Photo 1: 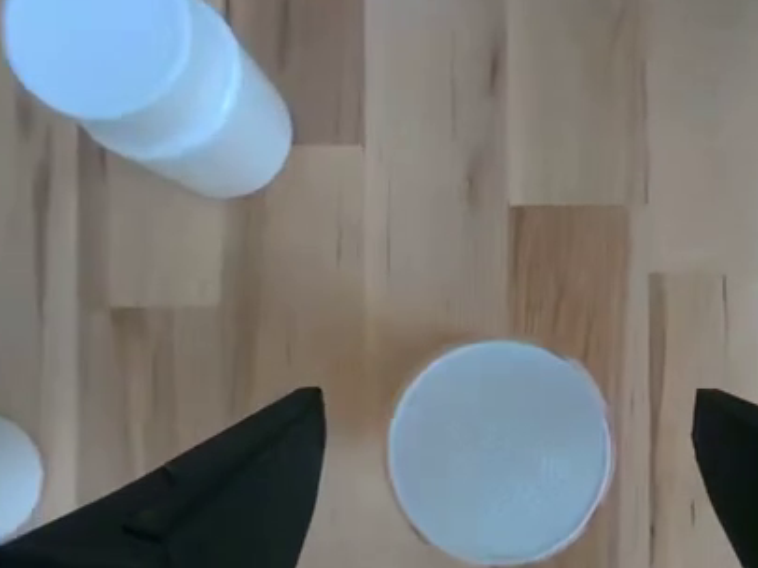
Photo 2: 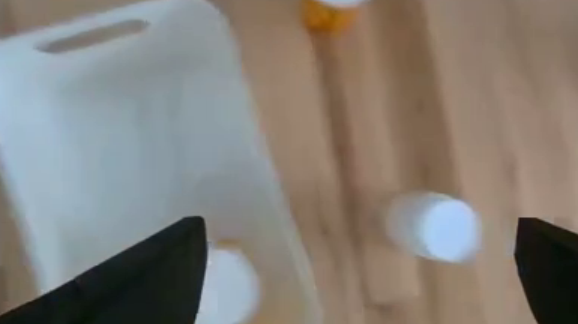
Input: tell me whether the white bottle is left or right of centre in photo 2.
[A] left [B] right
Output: B
